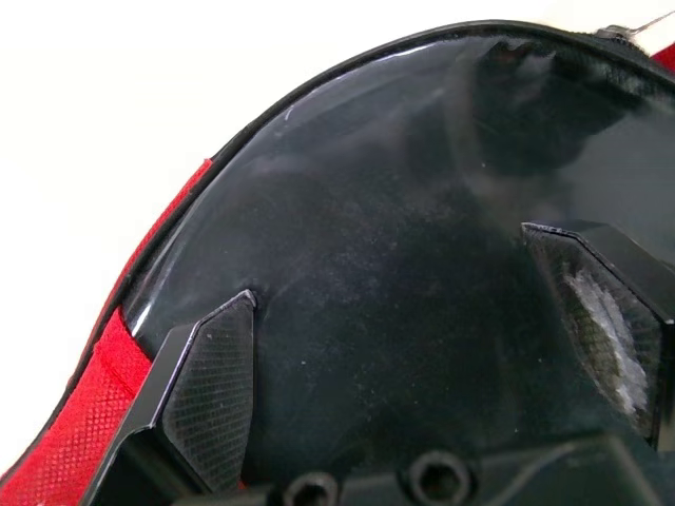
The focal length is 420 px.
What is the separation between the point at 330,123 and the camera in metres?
0.121

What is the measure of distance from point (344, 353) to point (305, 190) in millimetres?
46

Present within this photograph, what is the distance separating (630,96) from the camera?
0.117 metres

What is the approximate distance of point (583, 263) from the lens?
76 millimetres

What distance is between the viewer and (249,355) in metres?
0.091

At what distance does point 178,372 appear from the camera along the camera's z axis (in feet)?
0.226

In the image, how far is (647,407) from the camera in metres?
0.063

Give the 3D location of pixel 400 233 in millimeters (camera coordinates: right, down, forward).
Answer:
(18, -5, 110)

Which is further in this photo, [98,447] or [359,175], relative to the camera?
[359,175]

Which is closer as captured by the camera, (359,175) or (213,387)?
(213,387)

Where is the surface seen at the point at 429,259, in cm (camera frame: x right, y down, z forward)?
(2.5, 0.2, 10.7)

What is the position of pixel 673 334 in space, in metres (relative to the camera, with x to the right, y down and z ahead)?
(0.045, 0.011, 0.055)

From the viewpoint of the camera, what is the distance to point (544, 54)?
0.121 meters

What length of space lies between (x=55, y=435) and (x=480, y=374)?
9.4 cm

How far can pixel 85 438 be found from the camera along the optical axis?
0.083 metres

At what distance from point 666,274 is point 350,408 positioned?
0.212 feet

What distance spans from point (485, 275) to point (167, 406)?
77 mm

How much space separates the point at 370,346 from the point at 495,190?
5.3 centimetres

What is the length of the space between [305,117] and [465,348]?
3.05 inches

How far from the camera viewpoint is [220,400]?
77mm
